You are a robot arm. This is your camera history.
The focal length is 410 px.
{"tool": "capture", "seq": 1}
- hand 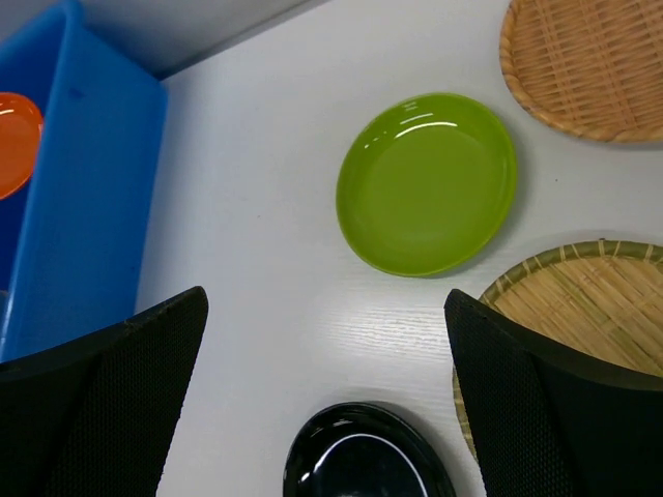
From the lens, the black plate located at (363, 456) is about 0.313 m away.
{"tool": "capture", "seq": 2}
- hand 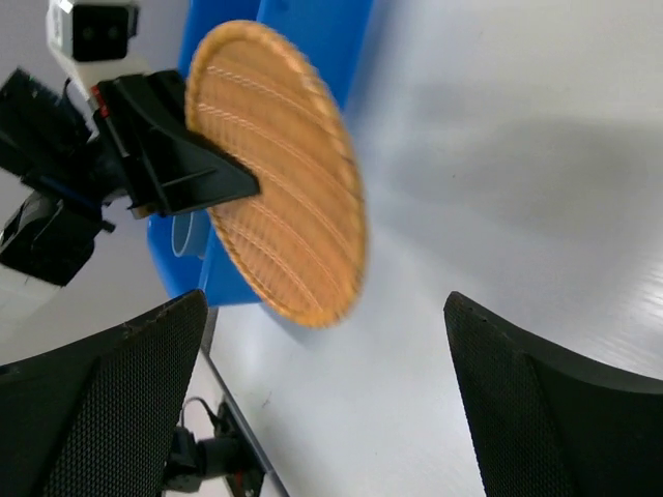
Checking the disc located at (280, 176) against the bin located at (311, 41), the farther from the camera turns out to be the bin.
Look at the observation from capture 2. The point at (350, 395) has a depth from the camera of 0.466 m.
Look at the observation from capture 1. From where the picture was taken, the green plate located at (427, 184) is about 0.330 m away.
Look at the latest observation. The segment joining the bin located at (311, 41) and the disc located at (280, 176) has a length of 0.288 m.
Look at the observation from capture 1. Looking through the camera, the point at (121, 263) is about 0.507 m away.
